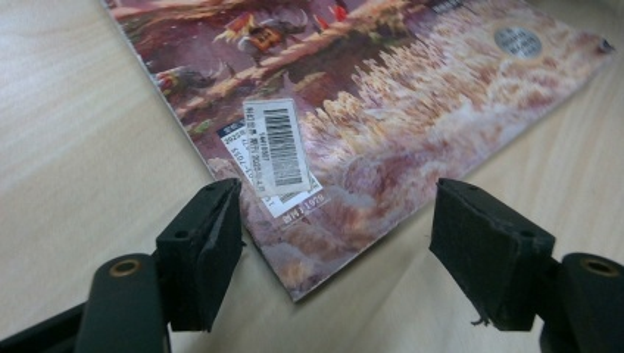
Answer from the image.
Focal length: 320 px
From the lens, the spot at 77,262 is about 10 cm away.
As the crow flies, the spot at 77,262 to the spot at 115,125 is 5 cm.
Between the spot at 97,237 and the spot at 507,102, the one closer to the camera is the spot at 97,237.
